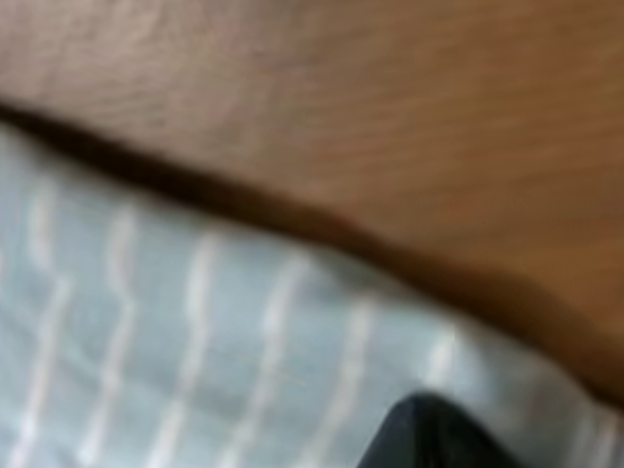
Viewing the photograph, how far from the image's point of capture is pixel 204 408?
107mm

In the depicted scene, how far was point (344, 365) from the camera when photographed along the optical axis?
96mm

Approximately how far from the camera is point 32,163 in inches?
4.02

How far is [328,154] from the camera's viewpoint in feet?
0.293

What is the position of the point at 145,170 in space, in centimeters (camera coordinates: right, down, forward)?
(-2.1, -0.8, 9.9)

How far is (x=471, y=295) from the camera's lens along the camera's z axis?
90 mm

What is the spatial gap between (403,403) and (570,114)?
0.040 metres

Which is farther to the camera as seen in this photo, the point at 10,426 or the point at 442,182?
the point at 10,426

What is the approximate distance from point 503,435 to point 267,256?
3.6 cm

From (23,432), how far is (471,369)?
0.230 ft

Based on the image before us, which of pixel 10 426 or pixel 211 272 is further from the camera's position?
pixel 10 426

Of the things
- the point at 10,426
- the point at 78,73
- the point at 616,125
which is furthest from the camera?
the point at 10,426

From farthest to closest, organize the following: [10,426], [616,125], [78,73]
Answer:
[10,426]
[78,73]
[616,125]

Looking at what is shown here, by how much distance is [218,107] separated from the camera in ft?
0.301

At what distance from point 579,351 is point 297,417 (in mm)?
39

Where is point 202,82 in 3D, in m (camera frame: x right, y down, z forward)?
(-0.013, -0.018, 0.091)

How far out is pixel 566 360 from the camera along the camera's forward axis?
90 millimetres

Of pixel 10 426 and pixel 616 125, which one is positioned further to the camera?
pixel 10 426

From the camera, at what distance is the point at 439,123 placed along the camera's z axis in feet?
0.271

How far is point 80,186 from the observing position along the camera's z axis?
10.1cm

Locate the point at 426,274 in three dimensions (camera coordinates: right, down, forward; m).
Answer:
(0.014, 0.005, 0.091)

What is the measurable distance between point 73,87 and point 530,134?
0.057 m
